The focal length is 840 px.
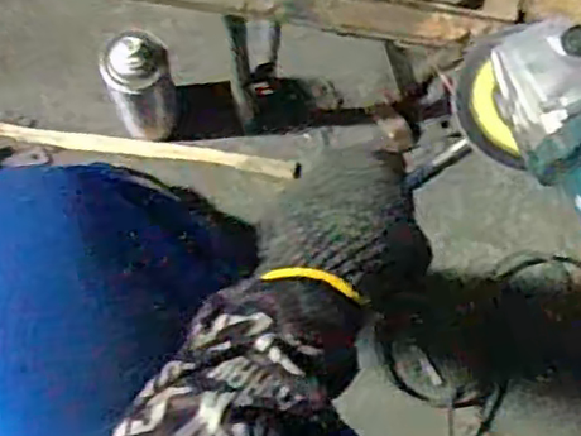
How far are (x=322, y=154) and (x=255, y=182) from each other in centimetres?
8.0

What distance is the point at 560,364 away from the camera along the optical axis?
0.894 metres

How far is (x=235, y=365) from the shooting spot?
0.382m

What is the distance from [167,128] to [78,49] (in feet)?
0.570

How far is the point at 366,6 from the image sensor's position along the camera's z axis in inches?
21.14

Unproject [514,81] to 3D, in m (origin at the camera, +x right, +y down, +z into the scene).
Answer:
(0.122, -0.075, 0.463)

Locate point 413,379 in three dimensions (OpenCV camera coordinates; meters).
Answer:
(0.122, 0.162, 0.867)

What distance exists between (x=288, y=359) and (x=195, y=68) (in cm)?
53.3

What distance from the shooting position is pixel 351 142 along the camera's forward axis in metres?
0.923

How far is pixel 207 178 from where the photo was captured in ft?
2.938

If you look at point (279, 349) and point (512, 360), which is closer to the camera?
point (279, 349)

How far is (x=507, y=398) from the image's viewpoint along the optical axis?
2.902ft

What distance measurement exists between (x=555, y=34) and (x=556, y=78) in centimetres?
3.2

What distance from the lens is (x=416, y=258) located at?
35.40 inches

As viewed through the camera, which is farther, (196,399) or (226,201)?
(226,201)

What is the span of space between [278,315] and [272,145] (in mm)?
531

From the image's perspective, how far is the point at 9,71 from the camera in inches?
36.47

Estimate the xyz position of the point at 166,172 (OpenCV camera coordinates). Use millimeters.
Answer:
(-134, -49, 892)

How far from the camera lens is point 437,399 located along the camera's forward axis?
869 millimetres

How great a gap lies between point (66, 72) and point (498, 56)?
616mm
